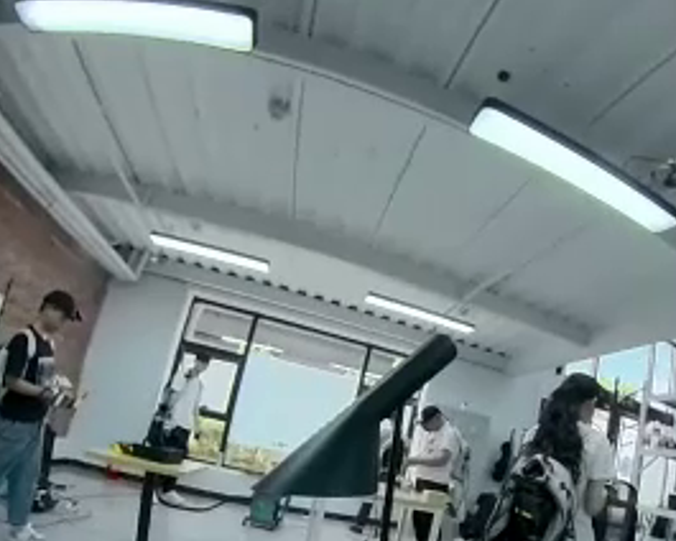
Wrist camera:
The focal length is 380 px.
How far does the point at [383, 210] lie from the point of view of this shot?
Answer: 2869mm
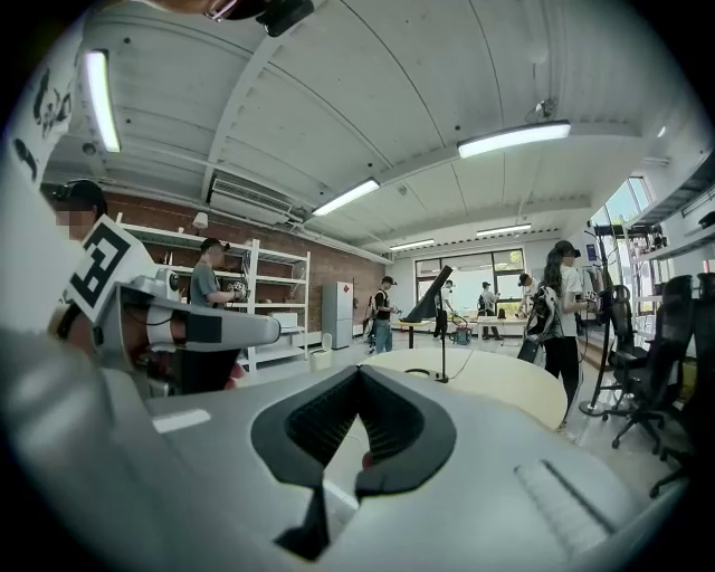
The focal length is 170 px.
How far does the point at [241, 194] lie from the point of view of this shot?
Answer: 1954mm
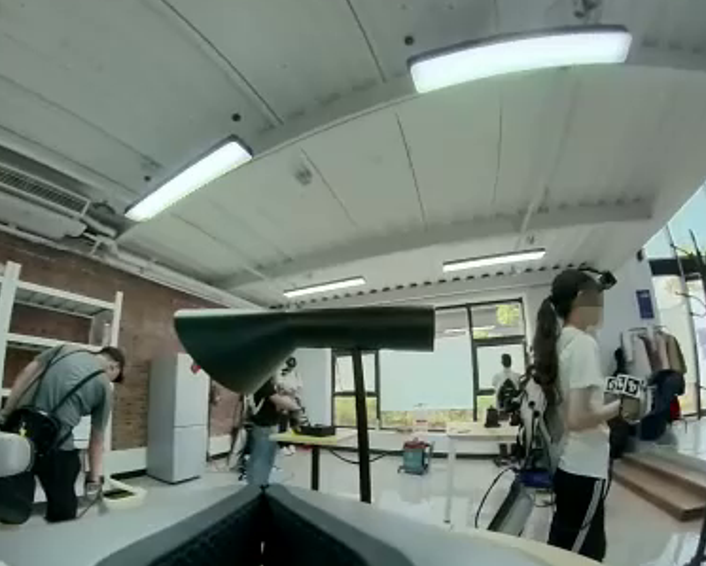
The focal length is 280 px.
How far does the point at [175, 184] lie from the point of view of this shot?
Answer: 1548mm
